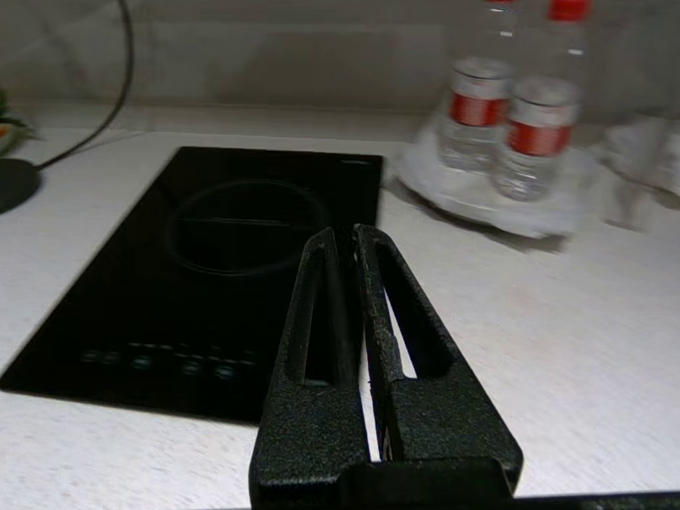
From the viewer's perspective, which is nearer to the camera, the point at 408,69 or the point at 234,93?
the point at 408,69

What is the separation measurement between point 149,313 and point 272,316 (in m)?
0.121

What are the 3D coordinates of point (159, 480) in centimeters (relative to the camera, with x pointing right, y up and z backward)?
(-13.2, -16.4, -33.4)

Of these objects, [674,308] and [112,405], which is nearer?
[112,405]

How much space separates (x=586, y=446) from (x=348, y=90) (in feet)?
1.782

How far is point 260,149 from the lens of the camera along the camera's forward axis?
0.696 meters

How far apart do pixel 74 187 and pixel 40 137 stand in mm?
189

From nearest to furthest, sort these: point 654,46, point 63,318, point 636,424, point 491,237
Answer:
point 636,424, point 63,318, point 491,237, point 654,46

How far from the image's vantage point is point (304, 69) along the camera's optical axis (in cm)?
68.5

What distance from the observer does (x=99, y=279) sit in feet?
1.595

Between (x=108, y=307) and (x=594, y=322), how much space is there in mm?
468

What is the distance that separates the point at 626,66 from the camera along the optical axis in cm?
63.8

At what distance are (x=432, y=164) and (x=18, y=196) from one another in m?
0.540

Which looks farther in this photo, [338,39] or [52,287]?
[338,39]

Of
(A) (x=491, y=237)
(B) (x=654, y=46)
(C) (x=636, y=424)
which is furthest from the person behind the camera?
(B) (x=654, y=46)

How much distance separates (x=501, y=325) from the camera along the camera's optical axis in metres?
0.448

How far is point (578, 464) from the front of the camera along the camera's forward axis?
1.146 feet

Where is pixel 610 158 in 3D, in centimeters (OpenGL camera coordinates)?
(36.5, 13.0, -65.5)

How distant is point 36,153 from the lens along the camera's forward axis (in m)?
0.704

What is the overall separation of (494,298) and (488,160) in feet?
0.676

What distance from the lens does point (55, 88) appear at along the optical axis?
0.748 metres

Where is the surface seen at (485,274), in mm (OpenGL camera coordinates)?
(151, -20, -503)

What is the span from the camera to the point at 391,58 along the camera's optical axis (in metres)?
0.663
